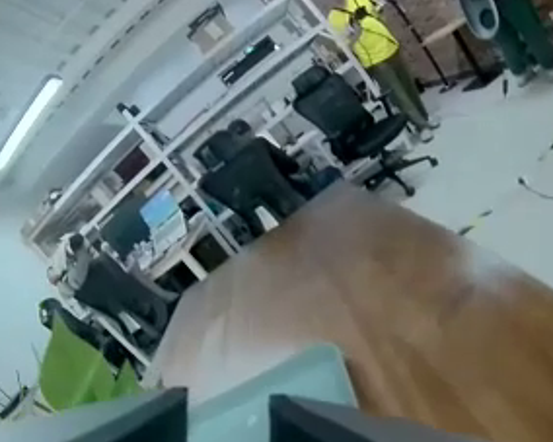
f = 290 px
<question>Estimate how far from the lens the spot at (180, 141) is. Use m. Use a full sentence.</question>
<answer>The z-distance from the camera to the spot at (180, 141) is 2.712 m.</answer>
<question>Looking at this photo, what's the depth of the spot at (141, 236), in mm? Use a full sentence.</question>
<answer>From the lens, the spot at (141, 236) is about 2517 mm away.</answer>
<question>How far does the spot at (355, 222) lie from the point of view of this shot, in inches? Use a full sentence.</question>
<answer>The spot at (355, 222) has a depth from the camera of 21.9 in.</answer>
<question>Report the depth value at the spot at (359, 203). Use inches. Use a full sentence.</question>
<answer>The range from the camera to the spot at (359, 203) is 24.5 in.</answer>
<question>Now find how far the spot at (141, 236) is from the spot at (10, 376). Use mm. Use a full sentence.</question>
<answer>The straight-line distance between the spot at (10, 376) and the spot at (141, 236) is 1769 mm.</answer>
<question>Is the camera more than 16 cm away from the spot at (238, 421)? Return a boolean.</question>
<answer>True</answer>
